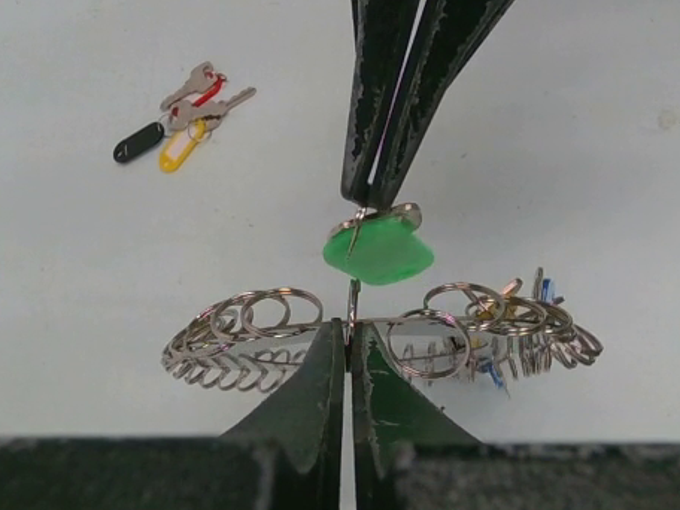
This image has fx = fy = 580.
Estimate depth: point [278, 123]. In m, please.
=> 0.429 m
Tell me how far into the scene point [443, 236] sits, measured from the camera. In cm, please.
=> 36.7 cm
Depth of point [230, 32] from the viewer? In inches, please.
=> 18.3 in
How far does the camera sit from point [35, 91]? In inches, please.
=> 20.5 in
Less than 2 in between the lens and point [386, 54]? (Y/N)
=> N
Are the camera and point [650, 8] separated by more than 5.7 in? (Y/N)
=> Y
